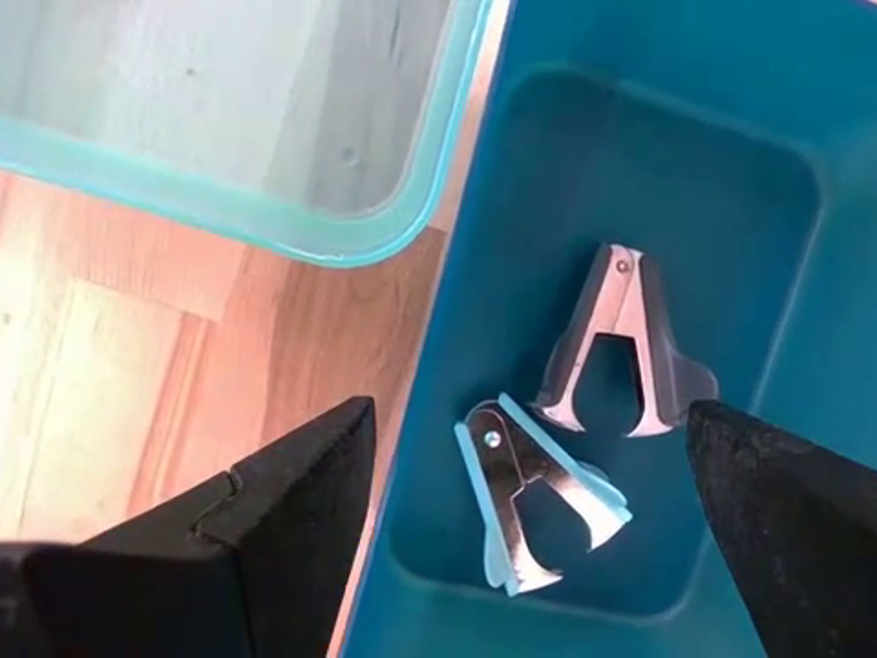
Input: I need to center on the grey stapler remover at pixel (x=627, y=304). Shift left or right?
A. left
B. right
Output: B. right
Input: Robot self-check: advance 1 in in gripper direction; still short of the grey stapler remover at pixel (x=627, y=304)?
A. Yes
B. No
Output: A. Yes
